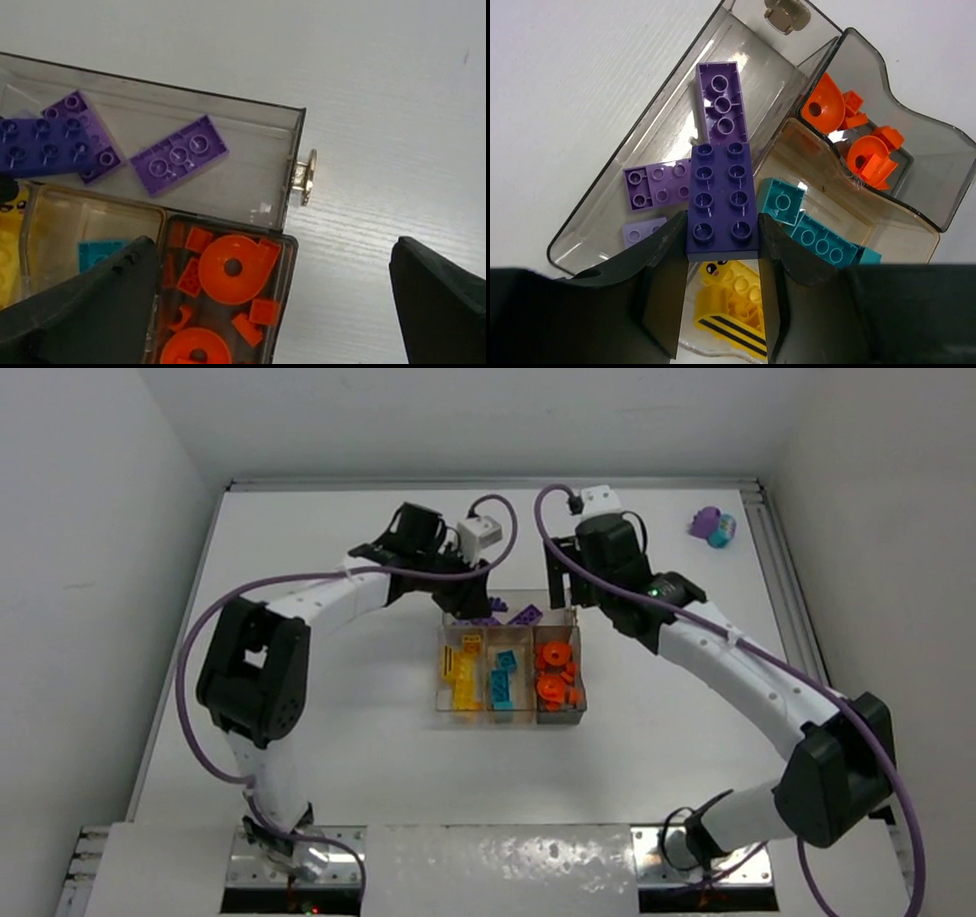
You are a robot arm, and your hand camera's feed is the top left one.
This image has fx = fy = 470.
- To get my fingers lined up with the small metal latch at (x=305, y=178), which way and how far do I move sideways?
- 2.0 centimeters to the right.
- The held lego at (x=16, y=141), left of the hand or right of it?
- Left.
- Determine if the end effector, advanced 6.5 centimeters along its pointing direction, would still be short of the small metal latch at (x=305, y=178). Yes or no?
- Yes.
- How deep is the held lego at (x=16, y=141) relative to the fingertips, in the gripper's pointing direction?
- 9.0 centimeters.
